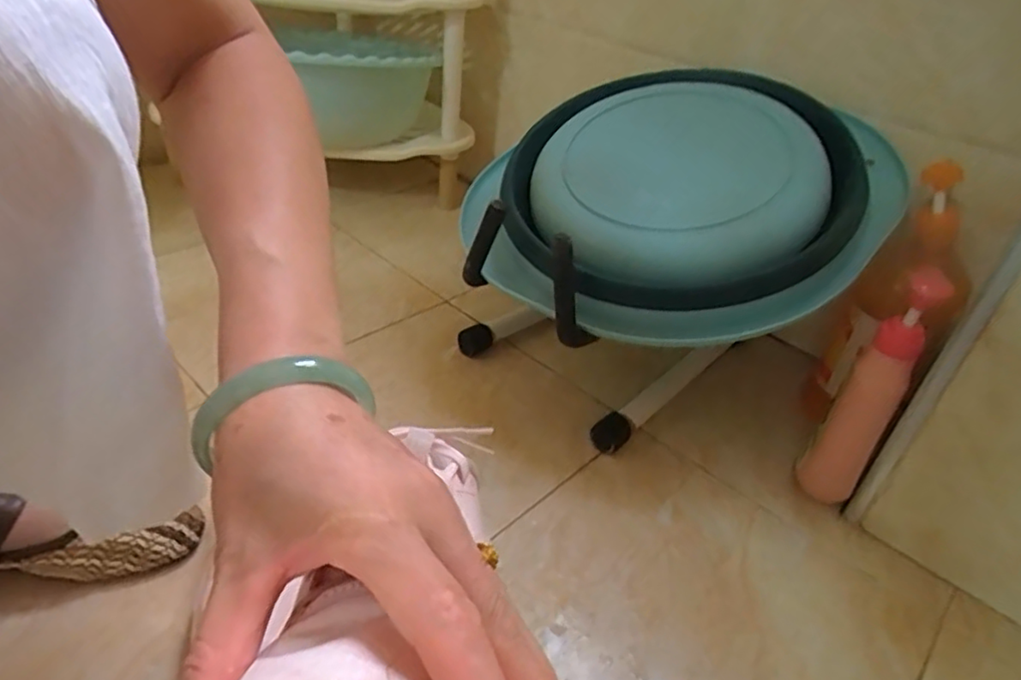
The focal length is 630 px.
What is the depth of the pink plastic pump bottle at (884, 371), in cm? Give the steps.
Endpoints: (942, 271), (813, 498)
Real size ≈ 22.9 cm
Size in the image = √((942 - 813)² + (498 - 271)²) = 261 px
Depth = focal length · real size / size in the image = 630 · 22.9 / 261 = 55.3 cm
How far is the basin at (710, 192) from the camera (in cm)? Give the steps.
Endpoints: (462, 208), (905, 208)
Real size ≈ 42.0 cm
Size in the image = 905 - 462 = 443 px
Depth = focal length · real size / size in the image = 630 · 42.0 / 443 = 59.7 cm
